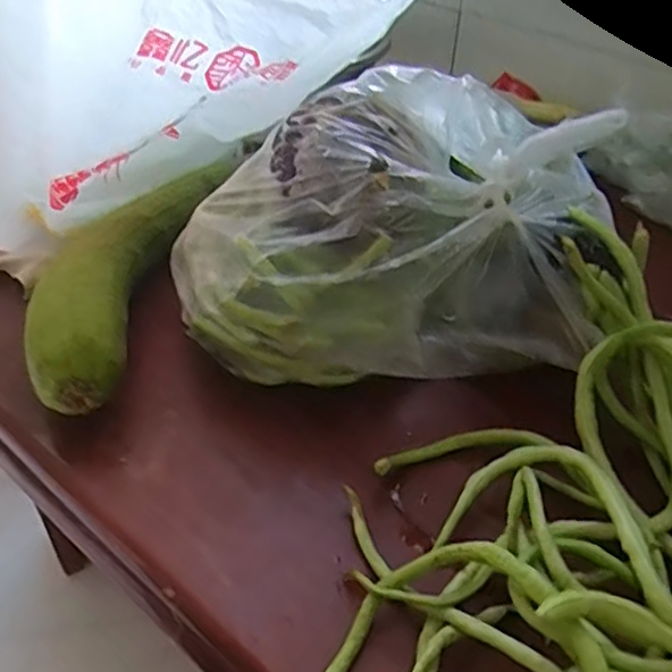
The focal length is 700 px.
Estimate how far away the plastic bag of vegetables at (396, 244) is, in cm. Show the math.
Edges: (187, 224), (612, 224)
True size: about 28.5 cm
Size in pixels = 612 - 187 = 425 px
Depth = focal length * true size / size in pixels = 700 * 28.5 / 425 = 46.9 cm
